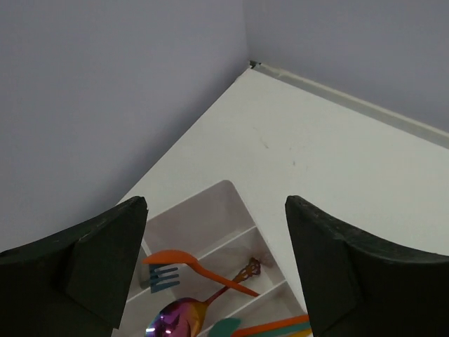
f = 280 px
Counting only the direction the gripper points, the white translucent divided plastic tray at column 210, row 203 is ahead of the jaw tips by 6.6cm.
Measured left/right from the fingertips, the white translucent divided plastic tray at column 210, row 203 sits 0.9cm to the left.
